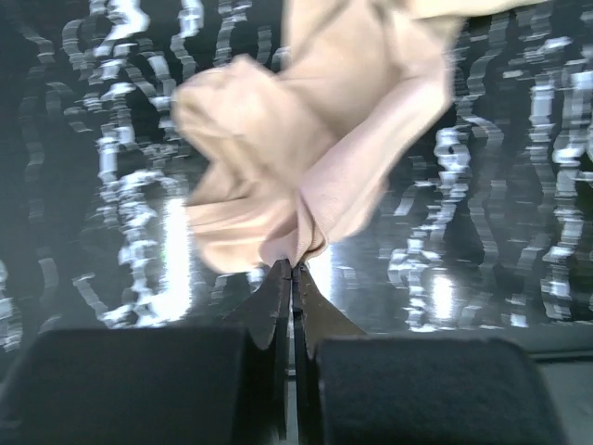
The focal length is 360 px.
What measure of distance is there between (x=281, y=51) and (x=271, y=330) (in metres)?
0.304

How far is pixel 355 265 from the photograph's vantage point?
0.349m

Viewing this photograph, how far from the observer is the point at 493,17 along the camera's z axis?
13.62 inches

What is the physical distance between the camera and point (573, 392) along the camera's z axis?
0.389m

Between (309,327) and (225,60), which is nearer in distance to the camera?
(309,327)

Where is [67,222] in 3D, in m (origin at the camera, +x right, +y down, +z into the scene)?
(-0.202, -0.003, 0.313)

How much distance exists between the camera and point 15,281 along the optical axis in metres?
0.312

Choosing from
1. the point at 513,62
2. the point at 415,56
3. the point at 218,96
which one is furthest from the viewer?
the point at 513,62

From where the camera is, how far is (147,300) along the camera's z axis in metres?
0.328

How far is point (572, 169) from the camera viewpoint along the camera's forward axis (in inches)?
14.55

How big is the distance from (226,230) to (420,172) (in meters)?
0.192

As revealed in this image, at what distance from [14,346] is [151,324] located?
0.390ft

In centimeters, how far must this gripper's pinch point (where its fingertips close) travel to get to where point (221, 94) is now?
16.7

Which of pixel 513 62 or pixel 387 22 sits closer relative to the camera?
pixel 387 22

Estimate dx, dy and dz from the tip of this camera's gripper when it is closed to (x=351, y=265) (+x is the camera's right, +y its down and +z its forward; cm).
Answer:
(5.4, 1.9, 20.0)

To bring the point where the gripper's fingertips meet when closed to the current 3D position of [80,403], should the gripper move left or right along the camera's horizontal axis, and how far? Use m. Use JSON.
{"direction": "left", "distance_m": 0.017}

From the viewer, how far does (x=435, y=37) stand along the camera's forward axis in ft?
1.038

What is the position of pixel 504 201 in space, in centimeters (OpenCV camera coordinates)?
(20.9, -2.5, 36.3)

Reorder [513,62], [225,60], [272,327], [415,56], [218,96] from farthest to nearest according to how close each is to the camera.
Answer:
[513,62] → [225,60] → [415,56] → [218,96] → [272,327]

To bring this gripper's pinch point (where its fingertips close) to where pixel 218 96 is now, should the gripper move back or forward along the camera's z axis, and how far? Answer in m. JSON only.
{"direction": "forward", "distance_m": 0.110}

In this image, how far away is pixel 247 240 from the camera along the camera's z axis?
0.307 metres

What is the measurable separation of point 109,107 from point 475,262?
375 millimetres

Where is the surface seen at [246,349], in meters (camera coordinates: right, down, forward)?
(-0.006, 0.014, 0.041)

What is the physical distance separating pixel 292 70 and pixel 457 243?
0.750ft

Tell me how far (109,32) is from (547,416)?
376mm

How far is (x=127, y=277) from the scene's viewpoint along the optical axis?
12.74 inches

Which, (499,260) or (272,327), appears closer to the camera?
(272,327)
